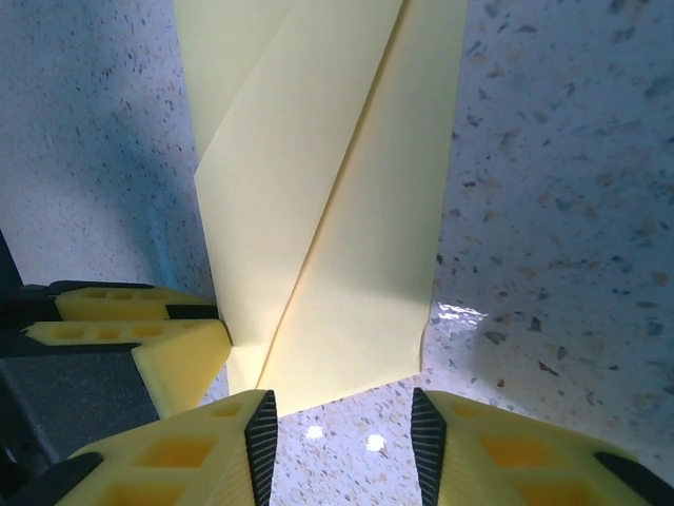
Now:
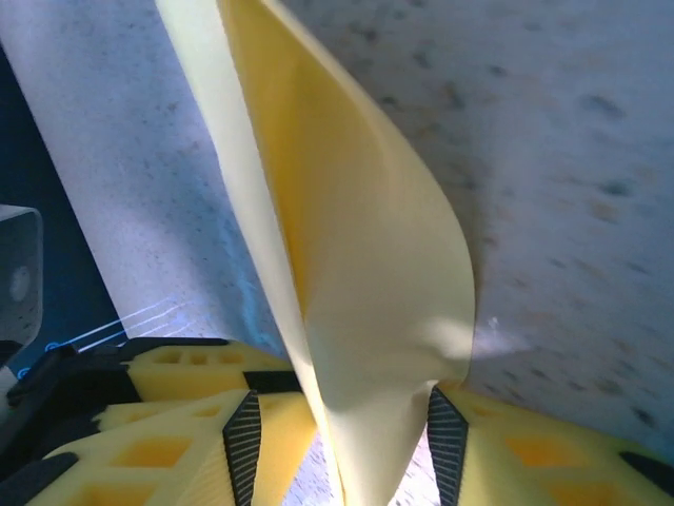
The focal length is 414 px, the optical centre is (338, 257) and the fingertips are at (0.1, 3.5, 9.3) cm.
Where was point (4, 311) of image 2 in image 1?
out of view
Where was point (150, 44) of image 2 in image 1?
[89, 14]
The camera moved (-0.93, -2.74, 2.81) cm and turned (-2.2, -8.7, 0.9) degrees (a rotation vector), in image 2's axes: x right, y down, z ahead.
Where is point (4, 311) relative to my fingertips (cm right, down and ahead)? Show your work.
In image 1: out of view, so can't triangulate
Depth by eye ≈ 11.6 cm
Right of the camera = (x - centre x) · depth / focal length = (4 - 338) · 11.6 / 414 = -9.4 cm
Down from the camera = (y - centre y) · depth / focal length = (311 - 257) · 11.6 / 414 = 1.5 cm
Offset = (right, down, depth) - fingertips = (-9.4, 1.5, 11.6) - (0.1, 3.5, 9.3) = (-9.5, -2.0, 2.3) cm
Between the fingers? no
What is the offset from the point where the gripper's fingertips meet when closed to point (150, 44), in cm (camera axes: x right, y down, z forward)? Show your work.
In image 1: (89, 14)
Lens distortion: small
Without the rotation = (89, 14) rotated by (2.2, 8.7, -0.9) degrees = (160, 15)
Shift in y = 15 - 44 = -29 px
Pixels from centre = 15 - 257 = -242 px
Depth = (focal length · move down - pixels from centre · move ahead) / shift = (414 · (-2.74) - (-242) · 2.81) / (-29) = (-1134.36 - (-680.02)) / (-29) = -454.34 / (-29) = 15.7 cm
Right of the camera ≈ -7.3 cm
Down from the camera ≈ -8.2 cm
Offset = (right, down, depth) - fingertips = (-7.3, -8.2, 15.7) - (0.1, 3.5, 9.3) = (-7.4, -11.7, 6.4) cm
Between the fingers? no
